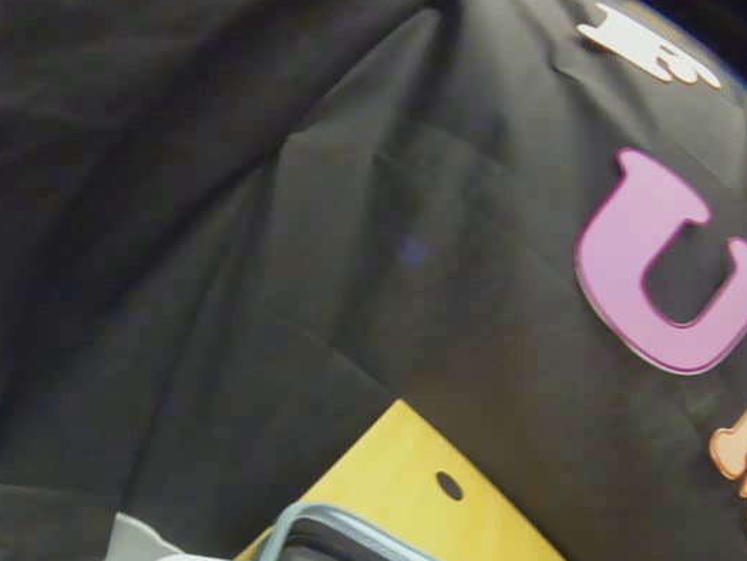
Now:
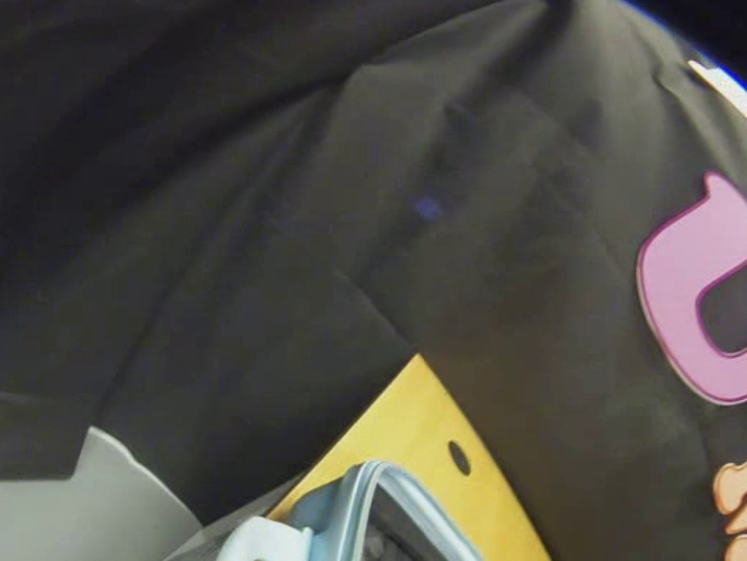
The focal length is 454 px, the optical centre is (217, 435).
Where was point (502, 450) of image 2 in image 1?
[496, 471]
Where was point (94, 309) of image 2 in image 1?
[102, 402]
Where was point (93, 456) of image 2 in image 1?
[122, 539]
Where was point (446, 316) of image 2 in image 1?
[416, 358]
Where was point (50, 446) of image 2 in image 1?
[81, 534]
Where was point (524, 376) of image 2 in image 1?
[498, 398]
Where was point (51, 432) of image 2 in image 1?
[81, 521]
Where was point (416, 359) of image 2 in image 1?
[397, 403]
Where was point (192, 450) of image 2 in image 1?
[213, 523]
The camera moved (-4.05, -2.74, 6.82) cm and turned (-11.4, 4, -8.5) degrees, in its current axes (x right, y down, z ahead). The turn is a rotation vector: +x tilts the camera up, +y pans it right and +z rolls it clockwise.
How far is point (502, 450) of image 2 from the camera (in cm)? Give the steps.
Match in image 1: (496, 471)
Lens distortion: too large to triangulate
Depth: about 62.8 cm
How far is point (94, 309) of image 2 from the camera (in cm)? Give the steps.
Match in image 1: (102, 402)
Lens distortion: too large to triangulate
Depth: about 68.7 cm
